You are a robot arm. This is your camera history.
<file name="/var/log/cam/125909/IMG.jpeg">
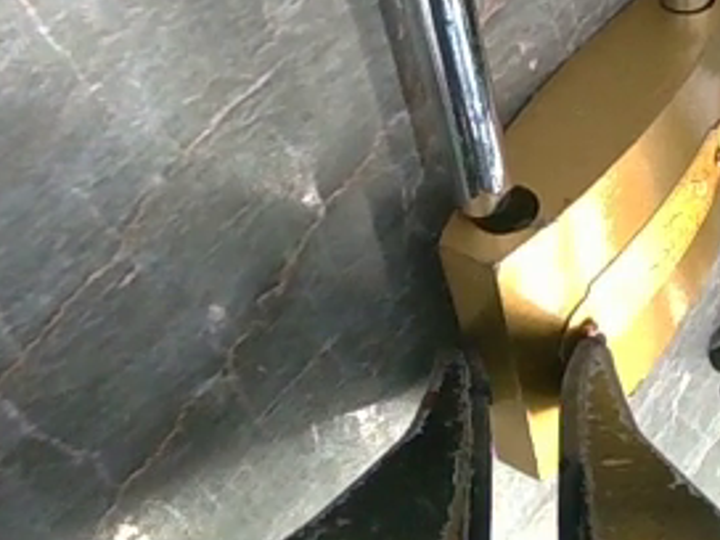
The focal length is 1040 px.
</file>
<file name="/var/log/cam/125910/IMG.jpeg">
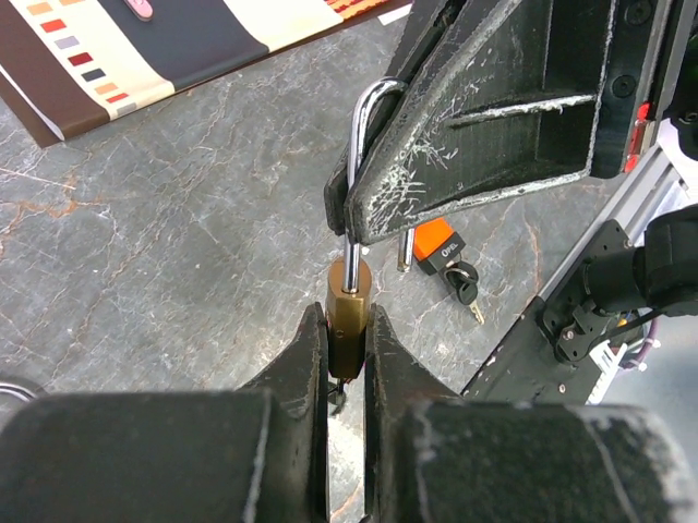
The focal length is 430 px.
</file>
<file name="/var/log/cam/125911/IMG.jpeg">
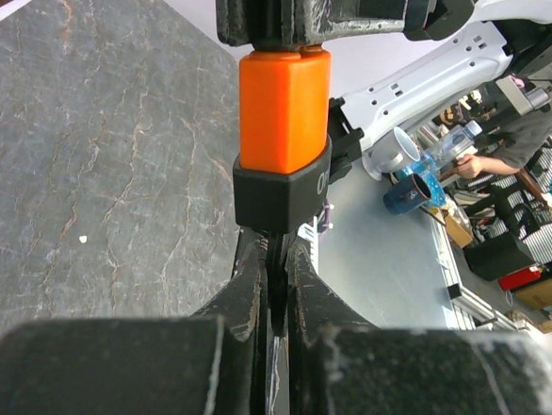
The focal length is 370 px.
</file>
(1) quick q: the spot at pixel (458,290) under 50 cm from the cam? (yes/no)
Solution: No.
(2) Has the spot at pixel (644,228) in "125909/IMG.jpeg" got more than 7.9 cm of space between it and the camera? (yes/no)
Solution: Yes.
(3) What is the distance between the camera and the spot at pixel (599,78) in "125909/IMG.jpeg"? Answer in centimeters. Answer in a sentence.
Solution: Relative to the camera, the spot at pixel (599,78) in "125909/IMG.jpeg" sits at a depth of 14.0 cm.
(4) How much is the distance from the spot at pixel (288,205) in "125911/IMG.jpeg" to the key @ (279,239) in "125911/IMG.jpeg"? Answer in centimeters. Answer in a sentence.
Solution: Taking depth into account, the spot at pixel (288,205) in "125911/IMG.jpeg" and the key @ (279,239) in "125911/IMG.jpeg" are 1.8 cm apart.
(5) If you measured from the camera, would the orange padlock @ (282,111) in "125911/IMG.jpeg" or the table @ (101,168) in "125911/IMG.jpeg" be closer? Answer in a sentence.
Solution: In the depth comparison of the orange padlock @ (282,111) in "125911/IMG.jpeg" and the table @ (101,168) in "125911/IMG.jpeg", the closer one is the orange padlock.
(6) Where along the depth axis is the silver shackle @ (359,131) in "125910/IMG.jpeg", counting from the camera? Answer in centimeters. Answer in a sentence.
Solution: Seen from the camera, the silver shackle @ (359,131) in "125910/IMG.jpeg" lies at a depth of 10.2 cm.
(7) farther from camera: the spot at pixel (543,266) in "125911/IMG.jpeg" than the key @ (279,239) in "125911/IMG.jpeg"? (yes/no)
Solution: Yes.
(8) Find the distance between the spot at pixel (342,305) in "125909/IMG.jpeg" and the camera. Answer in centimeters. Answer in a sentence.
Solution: The estimated depth of the spot at pixel (342,305) in "125909/IMG.jpeg" from the camera is 13.0 cm.
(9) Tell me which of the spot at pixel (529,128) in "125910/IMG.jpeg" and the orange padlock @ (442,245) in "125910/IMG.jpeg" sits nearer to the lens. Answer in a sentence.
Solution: Looking at the spot at pixel (529,128) in "125910/IMG.jpeg" and the orange padlock @ (442,245) in "125910/IMG.jpeg", what sits nearer the lens is the spot at pixel (529,128) in "125910/IMG.jpeg".
